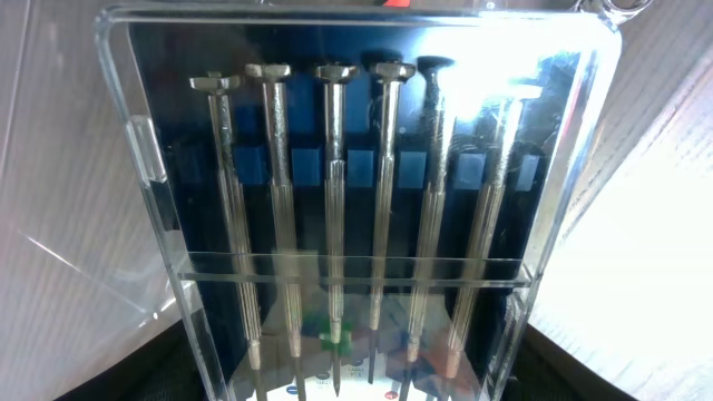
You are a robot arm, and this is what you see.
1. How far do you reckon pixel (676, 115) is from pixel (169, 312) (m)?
0.248 meters
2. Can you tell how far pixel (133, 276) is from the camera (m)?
0.192 meters
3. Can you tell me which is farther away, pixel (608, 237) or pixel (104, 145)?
Pixel (104, 145)
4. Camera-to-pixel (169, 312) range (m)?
0.195 meters
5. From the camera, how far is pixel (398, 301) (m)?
0.080 meters
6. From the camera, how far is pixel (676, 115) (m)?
0.135 meters
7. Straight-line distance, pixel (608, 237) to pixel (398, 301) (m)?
0.119 meters
